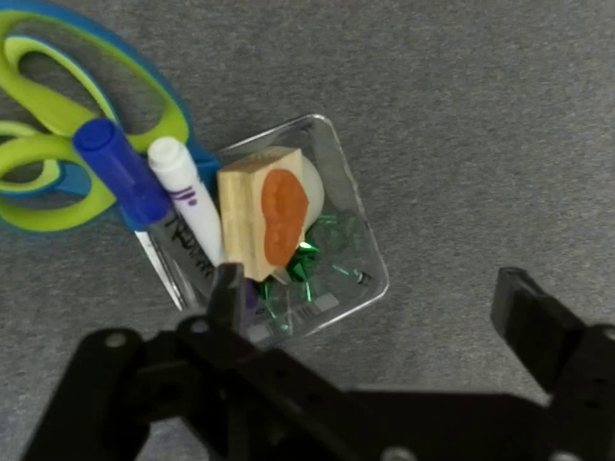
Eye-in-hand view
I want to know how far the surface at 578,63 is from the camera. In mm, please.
370 mm.
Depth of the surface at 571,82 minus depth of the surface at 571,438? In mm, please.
294 mm.
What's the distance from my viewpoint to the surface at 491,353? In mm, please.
367 mm.
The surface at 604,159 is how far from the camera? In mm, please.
385 mm.
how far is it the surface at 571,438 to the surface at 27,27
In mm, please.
297 mm.
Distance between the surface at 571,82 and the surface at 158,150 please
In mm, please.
336 mm.
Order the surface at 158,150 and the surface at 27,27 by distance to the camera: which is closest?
The surface at 158,150.
